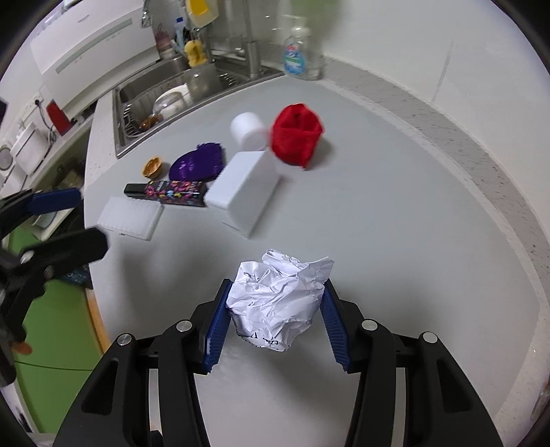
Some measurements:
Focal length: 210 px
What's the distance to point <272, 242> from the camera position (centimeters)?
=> Depth: 20.1 cm.
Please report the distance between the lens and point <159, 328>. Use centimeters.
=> 16.7 cm, roughly.
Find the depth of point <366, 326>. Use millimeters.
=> Depth: 73 mm.
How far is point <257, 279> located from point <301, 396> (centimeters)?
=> I get 12.1 cm.
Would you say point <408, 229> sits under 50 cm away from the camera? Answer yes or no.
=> yes
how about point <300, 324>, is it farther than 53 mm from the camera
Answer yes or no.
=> yes
